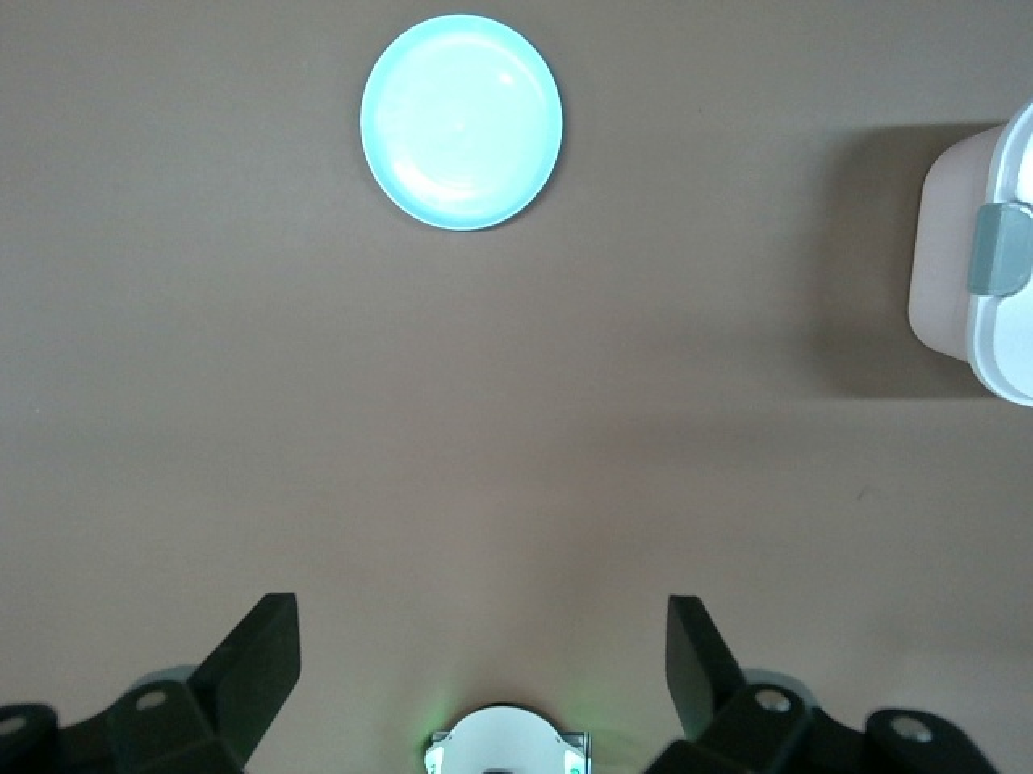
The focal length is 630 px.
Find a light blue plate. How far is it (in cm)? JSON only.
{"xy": [460, 121], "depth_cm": 57.8}
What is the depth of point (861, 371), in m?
0.623
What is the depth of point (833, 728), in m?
0.106
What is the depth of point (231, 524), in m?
0.687
